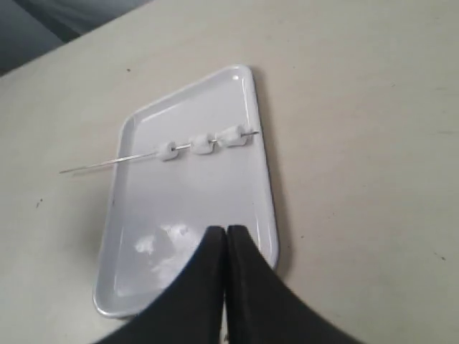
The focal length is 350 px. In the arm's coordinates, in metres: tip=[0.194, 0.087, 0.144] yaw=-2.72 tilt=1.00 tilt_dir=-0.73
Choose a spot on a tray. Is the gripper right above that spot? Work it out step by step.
Tray: pixel (163, 203)
Where the gripper would land: (348, 306)
Offset right in the picture ~ -0.174 m
Offset up in the picture ~ 0.110 m
Picture right, in the arm's axes = (cos(yaw), sin(yaw)) = (cos(-2.72), sin(-2.72)) = (-0.912, -0.409)
Picture up, in the arm's axes = (-sin(yaw), cos(yaw)) = (0.409, -0.912)
Move = offset right * picture right + offset up * picture up = -0.174 * (-0.912, -0.409) + 0.110 * (0.409, -0.912) = (0.204, -0.029) m
Goal = tip + move = (0.194, 0.087) + (0.204, -0.029) = (0.398, 0.058) m
Length of the move = sqrt(0.204**2 + (-0.029)**2) = 0.206 m
Lined up (within 0.02 m)? 0.206 >= 0.02, so no
